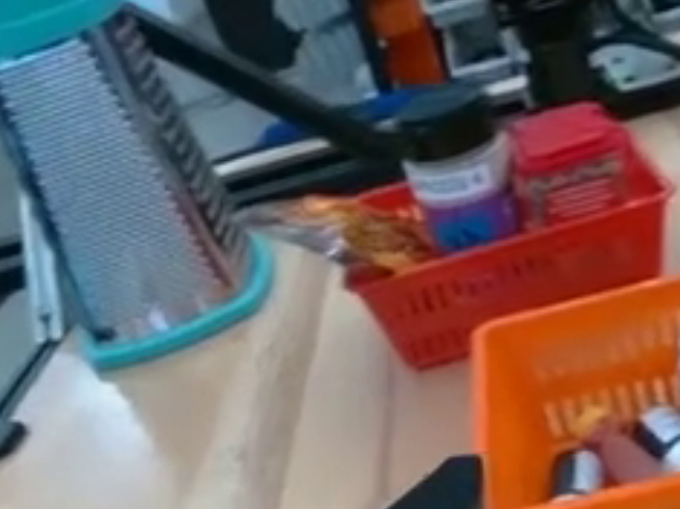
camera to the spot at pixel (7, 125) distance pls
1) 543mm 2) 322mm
1

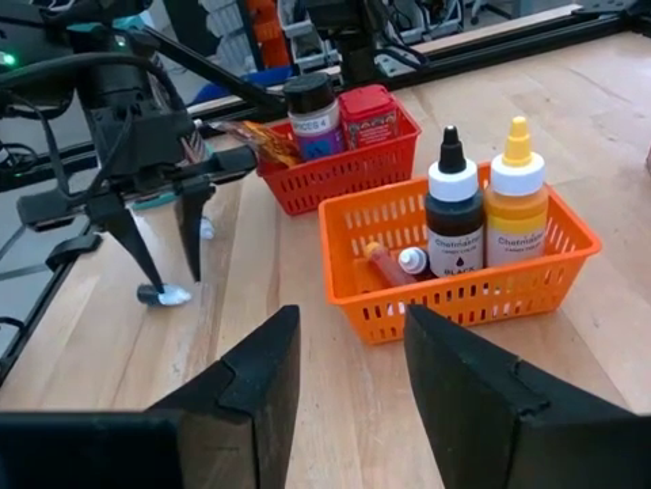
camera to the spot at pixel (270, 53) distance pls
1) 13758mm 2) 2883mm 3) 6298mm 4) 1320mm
2

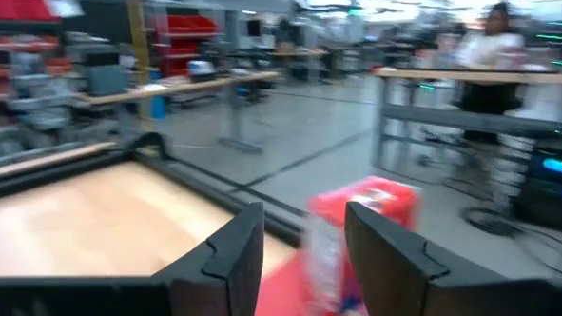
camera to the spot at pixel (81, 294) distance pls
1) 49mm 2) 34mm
2

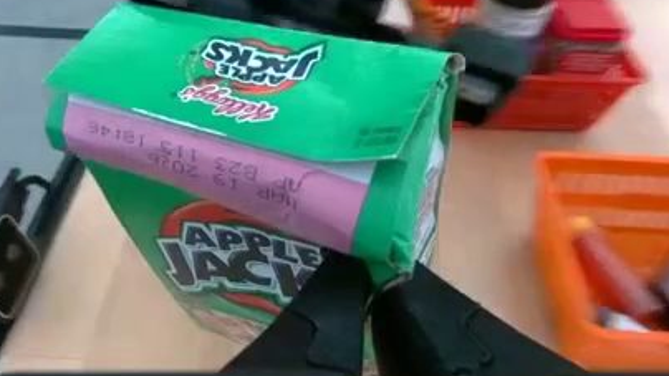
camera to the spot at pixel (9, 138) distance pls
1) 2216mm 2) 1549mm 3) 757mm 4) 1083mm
2

